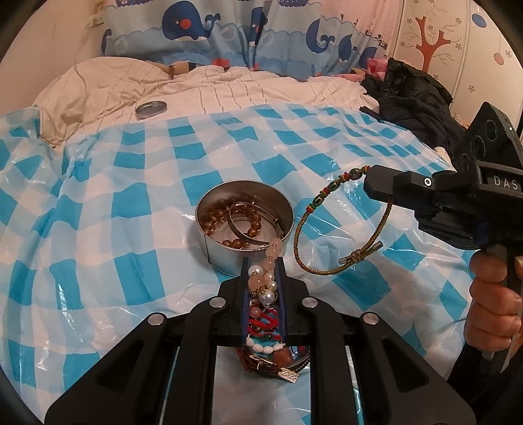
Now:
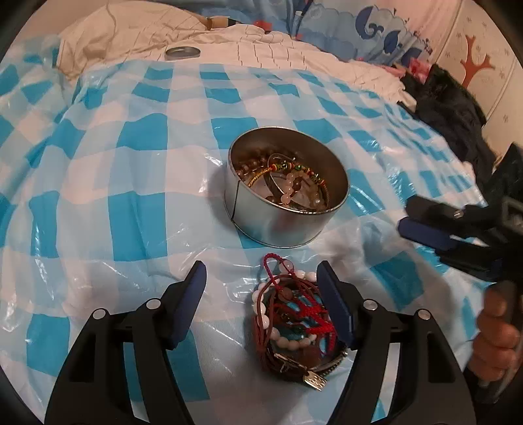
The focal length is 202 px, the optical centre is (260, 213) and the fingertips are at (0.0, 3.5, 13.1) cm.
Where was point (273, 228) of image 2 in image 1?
[238, 264]
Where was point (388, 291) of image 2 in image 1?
[351, 296]
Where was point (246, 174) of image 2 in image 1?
[216, 223]
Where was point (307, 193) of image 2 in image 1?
[269, 228]
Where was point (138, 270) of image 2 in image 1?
[145, 309]
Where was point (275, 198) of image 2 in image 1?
[240, 240]
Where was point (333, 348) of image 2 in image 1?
[303, 349]
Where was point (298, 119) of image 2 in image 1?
[256, 161]
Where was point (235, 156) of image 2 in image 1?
[204, 210]
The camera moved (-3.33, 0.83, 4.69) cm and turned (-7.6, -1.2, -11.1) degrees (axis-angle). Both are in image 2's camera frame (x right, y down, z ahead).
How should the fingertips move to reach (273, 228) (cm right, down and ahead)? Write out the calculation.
Match in image 1: (238, 264)
Lens distortion: small
Corrected for the turn = (238, 264) rotated by (7.6, 1.2, 11.1) degrees = (236, 232)
Shift in x = 236 − 273 = -37 px
Pixels from centre = 236 − 260 = -24 px
Depth = (focal length × move right − pixels from centre × move ahead) ÷ shift = (202 × (-3.33) − (-24) × 4.69) ÷ (-37) = (-672.66 − (-112.56)) ÷ (-37) = -560.1 ÷ (-37) = 15.1 cm
Right of the camera = (x − centre x) × depth ÷ focal length = (273 − 260) × 15.1 ÷ 202 = 1.0 cm
Down from the camera = (y − centre y) × depth ÷ focal length = (228 − 213) × 15.1 ÷ 202 = 1.1 cm
Offset = (right, down, depth) − fingertips = (1.0, 1.1, 15.1) − (0.0, 3.5, 13.1) = (1.0, -2.4, 2.0) cm
Between the fingers? no
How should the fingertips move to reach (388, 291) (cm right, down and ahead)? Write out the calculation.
Match in image 1: (351, 296)
Lens distortion: too large to triangulate
Estimated depth ≈ 14.8 cm
Right of the camera ≈ 11.9 cm
Down from the camera ≈ 7.3 cm
Offset = (right, down, depth) − fingertips = (11.9, 7.3, 14.8) − (0.0, 3.5, 13.1) = (11.9, 3.8, 1.7) cm
Between the fingers? no
